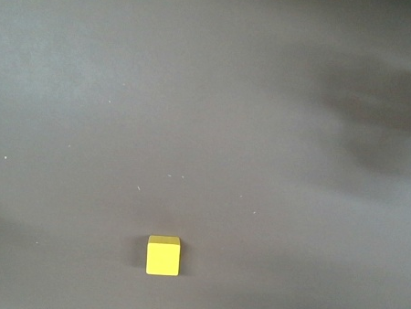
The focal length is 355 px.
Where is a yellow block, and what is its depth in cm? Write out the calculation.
Pixel: (163, 255)
Edges: (163, 236), (163, 275)
Span in the image = 275 − 236 = 39 px
True span ≈ 6.1 cm
Depth = focal length × true span ÷ span in the image = 355 × 6.1 ÷ 39 = 55.5 cm
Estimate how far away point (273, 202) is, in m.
0.57
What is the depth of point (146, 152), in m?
0.56
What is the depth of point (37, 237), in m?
0.58
